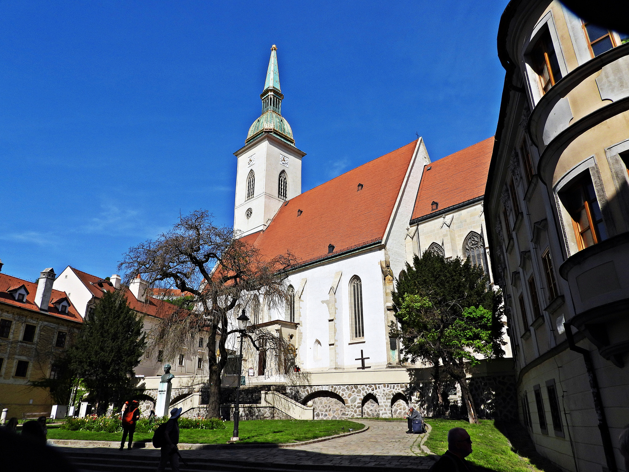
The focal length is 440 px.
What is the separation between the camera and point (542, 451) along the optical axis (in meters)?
10.6

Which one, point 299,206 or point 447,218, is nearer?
point 447,218

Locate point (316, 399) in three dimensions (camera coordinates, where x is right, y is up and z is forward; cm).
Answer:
(12, -971, 2639)

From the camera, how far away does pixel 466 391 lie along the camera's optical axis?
18469mm

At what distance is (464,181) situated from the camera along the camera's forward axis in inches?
1193

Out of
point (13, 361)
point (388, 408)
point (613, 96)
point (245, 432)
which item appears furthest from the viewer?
point (13, 361)

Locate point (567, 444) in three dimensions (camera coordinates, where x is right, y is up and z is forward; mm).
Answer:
(4615, -3809, 8102)

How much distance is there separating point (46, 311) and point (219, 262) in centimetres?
1862

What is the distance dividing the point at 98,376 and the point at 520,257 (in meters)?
27.0

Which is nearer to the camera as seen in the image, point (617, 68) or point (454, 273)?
point (617, 68)

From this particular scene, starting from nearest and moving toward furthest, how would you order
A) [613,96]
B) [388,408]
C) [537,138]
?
[613,96]
[537,138]
[388,408]

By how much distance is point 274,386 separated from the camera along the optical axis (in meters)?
25.6

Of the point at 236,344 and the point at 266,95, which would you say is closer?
the point at 236,344

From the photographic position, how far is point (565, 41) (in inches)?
289

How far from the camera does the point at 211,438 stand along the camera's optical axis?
13711 mm

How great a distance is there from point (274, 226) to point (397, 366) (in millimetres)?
21699

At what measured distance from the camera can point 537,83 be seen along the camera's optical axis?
831 centimetres

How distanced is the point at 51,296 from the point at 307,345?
2044 centimetres

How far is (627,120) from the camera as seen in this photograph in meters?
6.34

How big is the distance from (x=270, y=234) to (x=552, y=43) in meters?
35.7

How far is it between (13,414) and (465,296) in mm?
27998

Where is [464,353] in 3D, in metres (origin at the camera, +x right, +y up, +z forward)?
(6.50, -5.07, 19.17)

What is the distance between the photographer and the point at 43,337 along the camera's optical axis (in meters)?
30.8
